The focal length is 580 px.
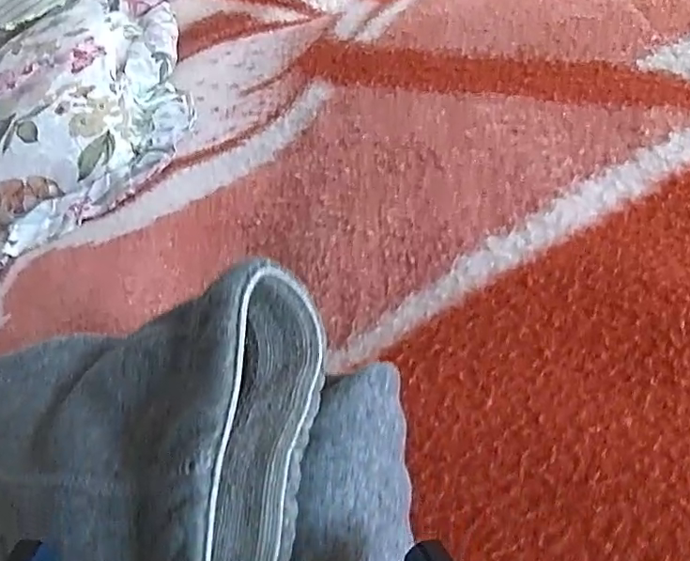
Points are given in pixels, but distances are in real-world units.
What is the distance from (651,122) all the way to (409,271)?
13.8cm

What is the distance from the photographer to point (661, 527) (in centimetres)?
13.2

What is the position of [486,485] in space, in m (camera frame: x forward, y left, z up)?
(0.164, -0.045, -0.059)

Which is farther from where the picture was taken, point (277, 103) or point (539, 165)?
point (277, 103)

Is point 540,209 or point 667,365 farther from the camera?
point 540,209

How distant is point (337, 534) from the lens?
131mm

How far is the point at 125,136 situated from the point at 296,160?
0.187 metres

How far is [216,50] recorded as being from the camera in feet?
1.744

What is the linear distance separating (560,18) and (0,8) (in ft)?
1.788

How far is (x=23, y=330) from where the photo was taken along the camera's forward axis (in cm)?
37.8

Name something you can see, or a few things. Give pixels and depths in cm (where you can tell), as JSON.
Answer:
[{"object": "grey pants", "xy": [140, 527]}, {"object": "ruffled floral pillow", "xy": [37, 151], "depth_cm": 44.1}]

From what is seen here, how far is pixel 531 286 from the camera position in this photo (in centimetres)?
21.4

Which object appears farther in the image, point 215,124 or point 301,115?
point 215,124

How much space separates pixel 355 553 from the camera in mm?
129

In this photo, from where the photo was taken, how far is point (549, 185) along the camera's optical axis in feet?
0.784

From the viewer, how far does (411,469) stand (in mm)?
180

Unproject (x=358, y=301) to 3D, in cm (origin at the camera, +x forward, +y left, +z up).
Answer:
(25.4, -0.6, -0.9)

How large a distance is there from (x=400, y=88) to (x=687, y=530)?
0.928ft
